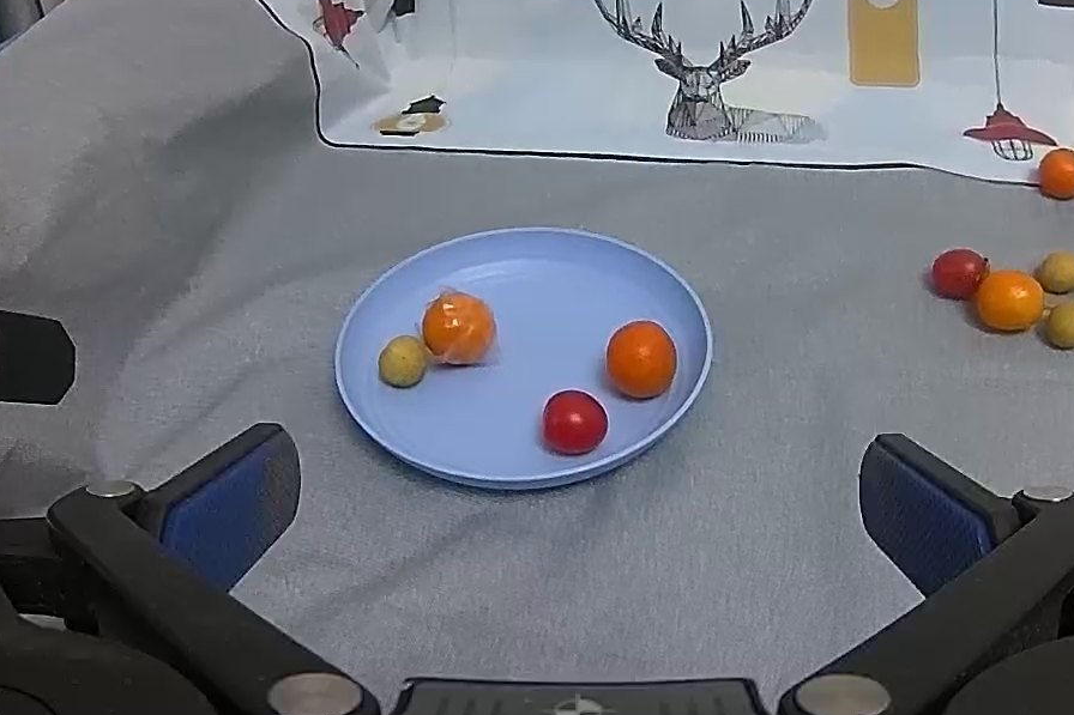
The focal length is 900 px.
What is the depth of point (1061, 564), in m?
0.072
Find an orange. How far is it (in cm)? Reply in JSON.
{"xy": [639, 358], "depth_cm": 44.3}
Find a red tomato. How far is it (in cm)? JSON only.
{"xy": [573, 418], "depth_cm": 41.7}
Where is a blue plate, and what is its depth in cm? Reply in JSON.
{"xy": [560, 294], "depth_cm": 52.0}
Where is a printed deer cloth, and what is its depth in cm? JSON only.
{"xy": [965, 18], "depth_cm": 68.8}
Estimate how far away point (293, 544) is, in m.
0.380
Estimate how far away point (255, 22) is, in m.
0.615
